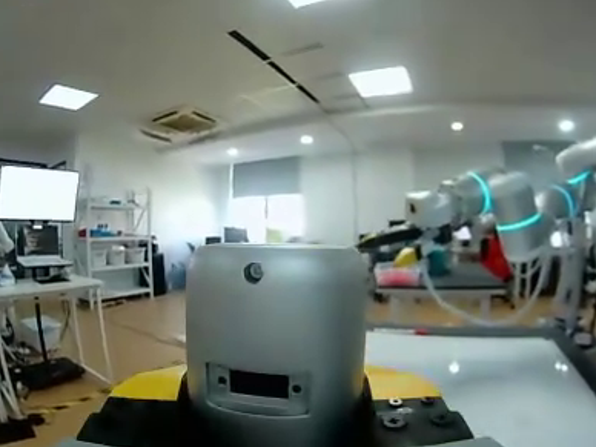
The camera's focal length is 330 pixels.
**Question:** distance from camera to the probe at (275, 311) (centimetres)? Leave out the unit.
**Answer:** 7.4

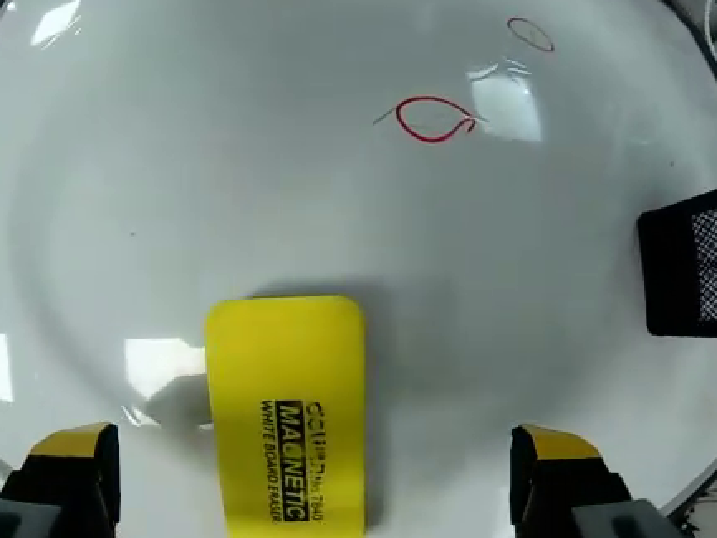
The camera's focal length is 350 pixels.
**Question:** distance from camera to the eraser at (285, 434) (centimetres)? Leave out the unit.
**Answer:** 9.6

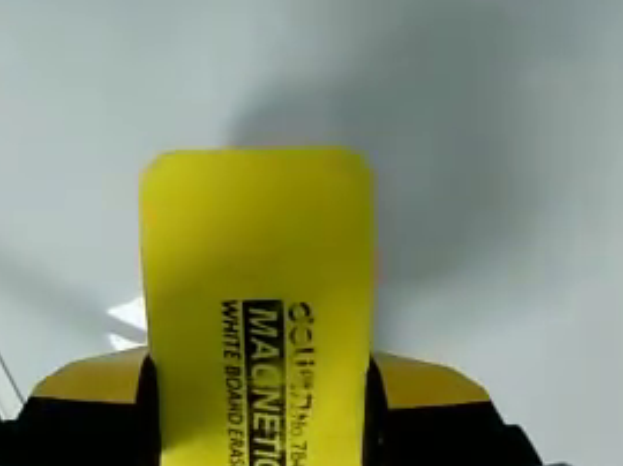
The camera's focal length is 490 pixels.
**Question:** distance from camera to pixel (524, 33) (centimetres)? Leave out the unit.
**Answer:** 16.1

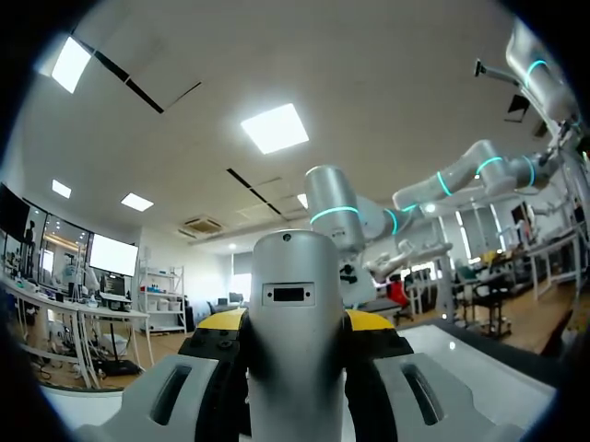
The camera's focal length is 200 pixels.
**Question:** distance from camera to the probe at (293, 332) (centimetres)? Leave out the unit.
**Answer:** 7.5

